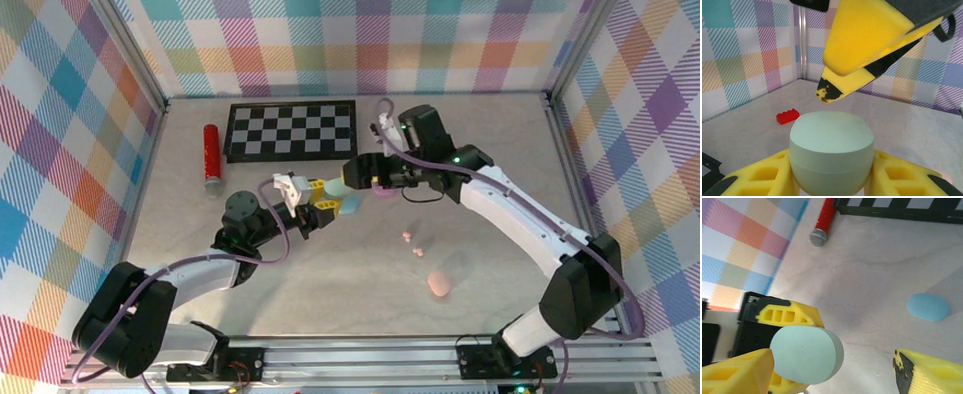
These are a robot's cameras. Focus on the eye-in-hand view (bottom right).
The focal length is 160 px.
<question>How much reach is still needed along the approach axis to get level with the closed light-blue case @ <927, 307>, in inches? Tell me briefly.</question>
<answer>6.1 in.</answer>
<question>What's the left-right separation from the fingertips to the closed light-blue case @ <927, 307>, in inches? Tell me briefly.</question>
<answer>Close to 6.0 in to the right.</answer>
